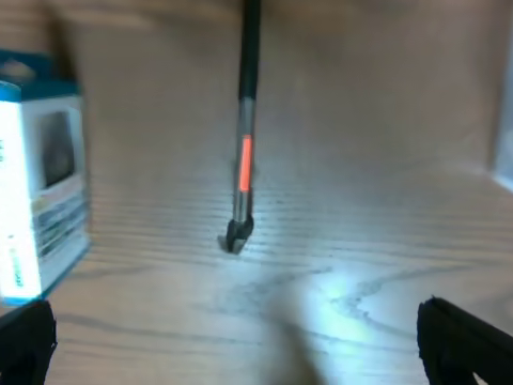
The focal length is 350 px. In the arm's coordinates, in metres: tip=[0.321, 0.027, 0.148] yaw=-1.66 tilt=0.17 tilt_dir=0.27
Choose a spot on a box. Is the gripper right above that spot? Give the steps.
Box: pixel (21, 103)
Spot straight below the gripper: (259, 174)
Error right in the image ≈ -0.123 m
Error up in the image ≈ 0.051 m
Image right, in the arm's axes = (cos(yaw), sin(yaw)) = (cos(-1.66), sin(-1.66)) = (-0.089, -0.996)
Image up, in the arm's axes = (-sin(yaw), cos(yaw)) = (0.996, -0.089)
Move = error right × image right + error up × image up = -0.123 × (-0.089, -0.996) + 0.051 × (0.996, -0.089) = (0.062, 0.118) m
Goal = tip + move = (0.321, 0.027) + (0.062, 0.118) = (0.383, 0.145) m
Length of the move = √(0.062² + 0.118²) = 0.133 m
Lined up (within 0.02 m)? 0.133 ≥ 0.02, so no
